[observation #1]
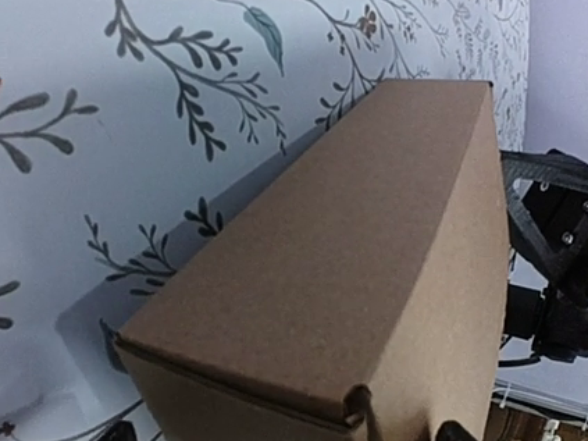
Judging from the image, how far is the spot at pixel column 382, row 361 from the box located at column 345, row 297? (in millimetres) 17 mm
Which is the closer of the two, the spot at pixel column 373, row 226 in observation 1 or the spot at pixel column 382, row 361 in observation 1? the spot at pixel column 382, row 361 in observation 1
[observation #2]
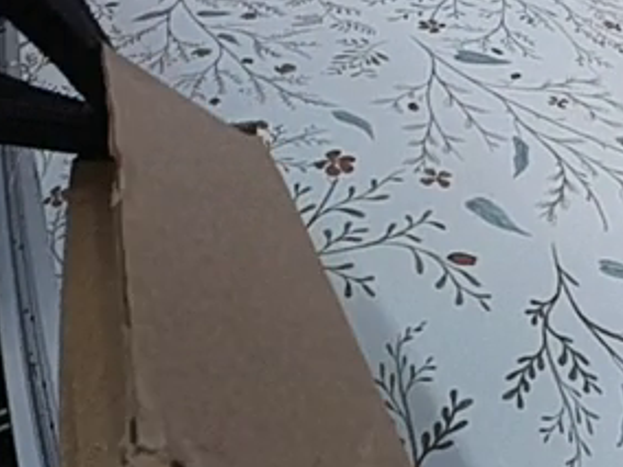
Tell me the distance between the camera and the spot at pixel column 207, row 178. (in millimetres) 161 mm
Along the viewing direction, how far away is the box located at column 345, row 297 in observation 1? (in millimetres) 87 mm
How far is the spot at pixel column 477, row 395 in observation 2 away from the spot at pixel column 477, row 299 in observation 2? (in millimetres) 46 mm
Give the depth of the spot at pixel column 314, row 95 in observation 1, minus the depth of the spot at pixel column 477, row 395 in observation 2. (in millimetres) -69 mm
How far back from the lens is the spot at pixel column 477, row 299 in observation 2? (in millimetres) 275 mm
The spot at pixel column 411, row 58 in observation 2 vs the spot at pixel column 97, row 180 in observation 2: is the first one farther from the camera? yes
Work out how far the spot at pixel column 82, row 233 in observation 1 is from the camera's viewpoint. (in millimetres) 104 mm
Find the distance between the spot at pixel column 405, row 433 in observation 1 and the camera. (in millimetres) 82 mm
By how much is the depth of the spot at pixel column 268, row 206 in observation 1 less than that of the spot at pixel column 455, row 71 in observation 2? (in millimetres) 289 mm
